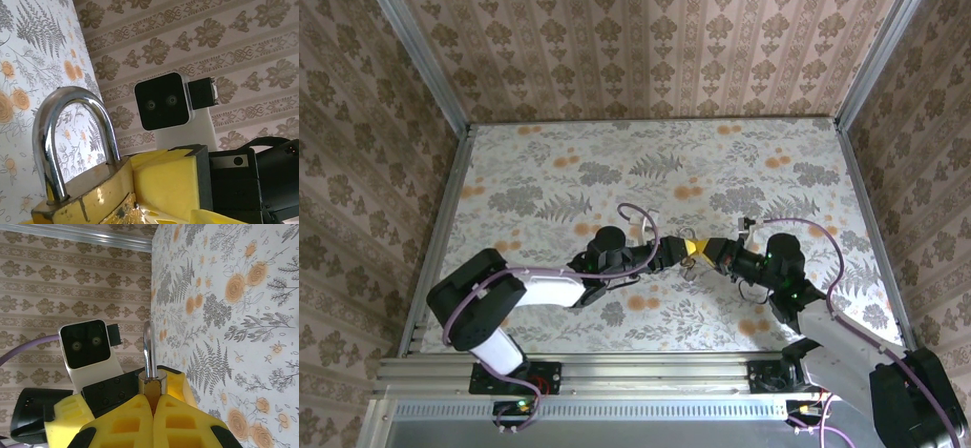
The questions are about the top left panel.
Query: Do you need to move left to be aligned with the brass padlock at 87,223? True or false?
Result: True
